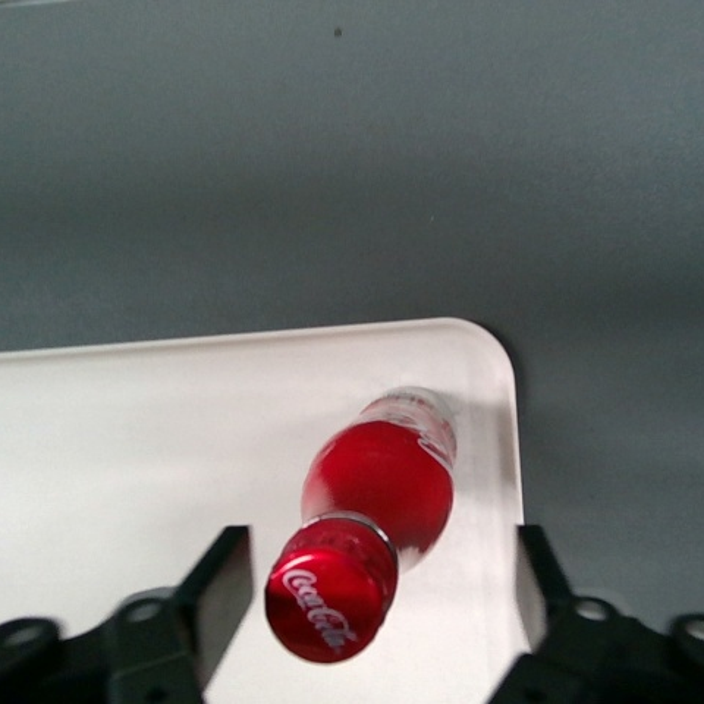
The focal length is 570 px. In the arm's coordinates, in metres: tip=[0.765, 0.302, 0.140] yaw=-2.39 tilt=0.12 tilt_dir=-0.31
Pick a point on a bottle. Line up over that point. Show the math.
Bottle: pixel (377, 497)
Going straight down, the gripper lands at: (375, 546)
Error right in the picture ≈ -0.001 m
Error up in the picture ≈ 0.009 m
Picture right, in the arm's axes = (cos(yaw), sin(yaw)) = (cos(-2.39), sin(-2.39)) = (-0.731, -0.683)
Picture up, in the arm's axes = (-sin(yaw), cos(yaw)) = (0.683, -0.731)
Move = error right × picture right + error up × picture up = -0.001 × (-0.731, -0.683) + 0.009 × (0.683, -0.731) = (0.007, -0.006) m
New position = tip + move = (0.765, 0.302) + (0.007, -0.006) = (0.772, 0.296) m
Distance to move = √(0.007² + (-0.006)²) = 0.009 m
Lined up before moving (within 0.02 m)? 0.009 < 0.02, so yes
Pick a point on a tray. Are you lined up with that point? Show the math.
Tray: pixel (93, 465)
Going straight down, the gripper lands at: (375, 546)
Error right in the picture ≈ -0.174 m
Error up in the picture ≈ -0.009 m (as if seen from straight overhead; perspective puts the point's pixel above the landing spot)
Picture right, in the arm's axes = (cos(yaw), sin(yaw)) = (cos(-2.39), sin(-2.39)) = (-0.731, -0.683)
Picture up, in the arm's axes = (-sin(yaw), cos(yaw)) = (0.683, -0.731)
Move = error right × picture right + error up × picture up = -0.174 × (-0.731, -0.683) + (-0.009) × (0.683, -0.731) = (0.121, 0.125) m
New position = tip + move = (0.765, 0.302) + (0.121, 0.125) = (0.886, 0.427) m
Distance to move = √(0.121² + 0.125²) = 0.174 m
Lined up (within 0.02 m)? 0.174 ≥ 0.02, so no
